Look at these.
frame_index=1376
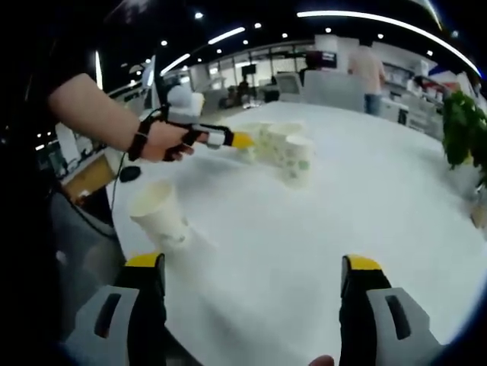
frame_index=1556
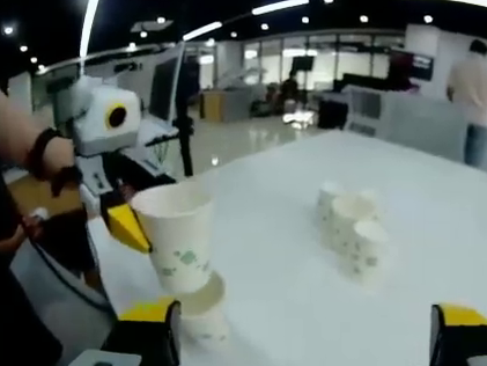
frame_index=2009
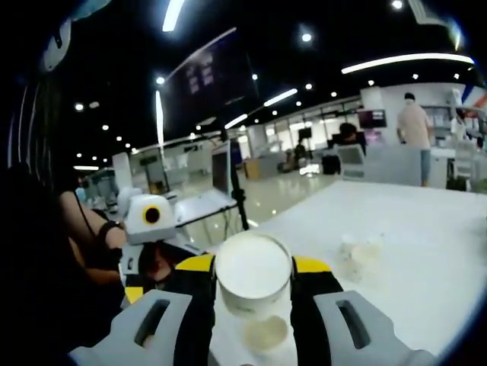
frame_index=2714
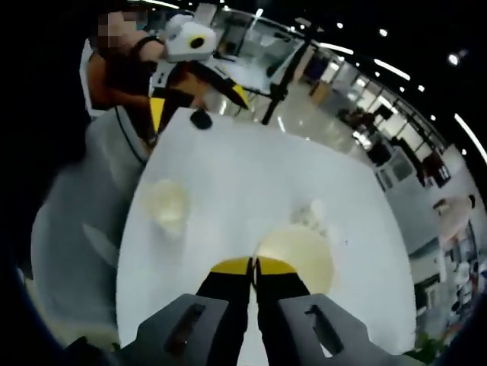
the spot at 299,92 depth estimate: 469.4 centimetres
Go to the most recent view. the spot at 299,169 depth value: 55.6 centimetres
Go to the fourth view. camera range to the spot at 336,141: 312.4 centimetres
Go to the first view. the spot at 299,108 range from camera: 88.6 centimetres
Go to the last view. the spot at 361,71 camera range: 330.2 centimetres
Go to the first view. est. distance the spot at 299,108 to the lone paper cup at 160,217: 97.4 centimetres
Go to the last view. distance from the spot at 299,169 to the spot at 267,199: 21.1 centimetres
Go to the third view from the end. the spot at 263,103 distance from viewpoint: 539.1 centimetres
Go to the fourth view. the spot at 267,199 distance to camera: 41.9 centimetres
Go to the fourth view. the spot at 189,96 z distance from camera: 84.2 centimetres
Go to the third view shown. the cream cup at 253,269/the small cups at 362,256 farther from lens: The small cups
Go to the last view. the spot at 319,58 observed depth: 387.6 centimetres
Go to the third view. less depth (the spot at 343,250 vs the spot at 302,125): The spot at 343,250
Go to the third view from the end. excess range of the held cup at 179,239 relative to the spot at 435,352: 12.4 centimetres
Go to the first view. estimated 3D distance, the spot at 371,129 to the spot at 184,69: 584.5 centimetres
